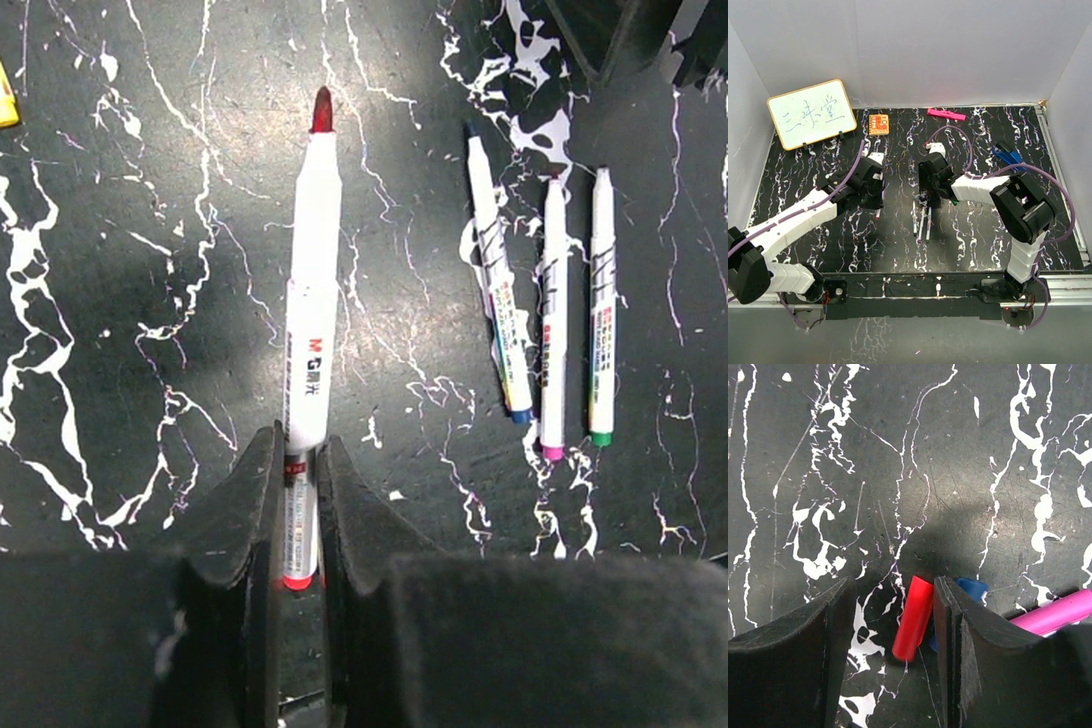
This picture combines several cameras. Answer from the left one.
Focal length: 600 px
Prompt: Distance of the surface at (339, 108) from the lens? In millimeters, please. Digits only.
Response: 237

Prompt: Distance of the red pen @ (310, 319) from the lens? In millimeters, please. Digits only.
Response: 120

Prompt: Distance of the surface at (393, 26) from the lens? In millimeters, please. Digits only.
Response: 235

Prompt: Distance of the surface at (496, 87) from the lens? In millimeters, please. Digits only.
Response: 251

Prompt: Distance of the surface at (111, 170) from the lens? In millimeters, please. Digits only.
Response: 221

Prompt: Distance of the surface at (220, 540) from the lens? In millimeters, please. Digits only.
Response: 77

